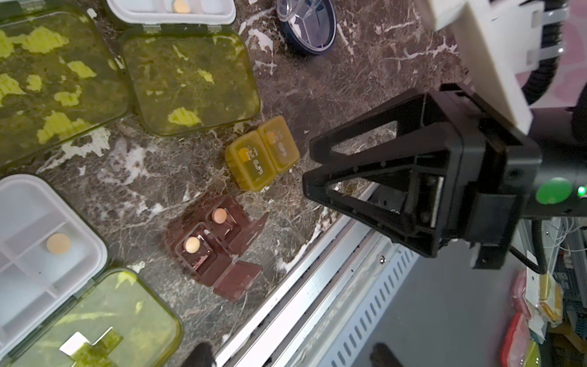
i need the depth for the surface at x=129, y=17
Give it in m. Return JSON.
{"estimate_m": 0.198}

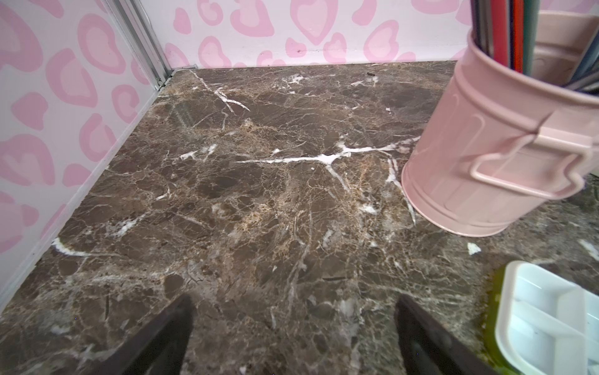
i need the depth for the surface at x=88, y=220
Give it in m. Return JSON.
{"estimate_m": 0.204}

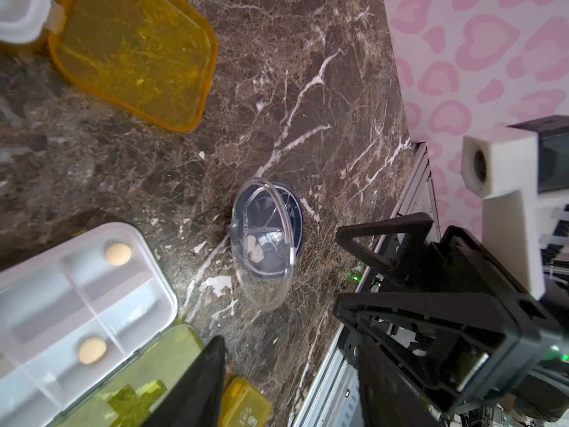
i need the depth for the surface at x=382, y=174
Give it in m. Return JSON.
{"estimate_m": 0.372}

